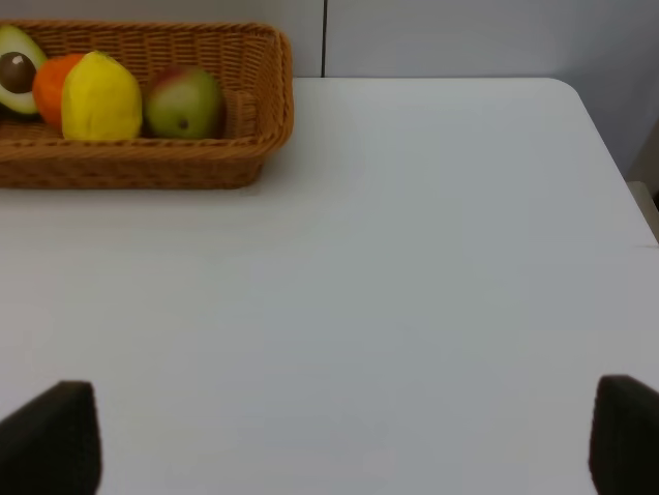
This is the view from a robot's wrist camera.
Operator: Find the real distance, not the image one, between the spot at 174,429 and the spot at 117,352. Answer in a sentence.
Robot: The vector from the spot at 174,429 to the spot at 117,352 has a length of 7.5 cm.
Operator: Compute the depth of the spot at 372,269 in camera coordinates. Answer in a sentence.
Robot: Looking through the camera, the spot at 372,269 is about 49.6 cm away.
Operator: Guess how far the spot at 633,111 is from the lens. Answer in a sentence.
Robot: The spot at 633,111 sits 73.5 cm from the camera.
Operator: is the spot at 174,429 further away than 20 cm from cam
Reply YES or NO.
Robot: YES.
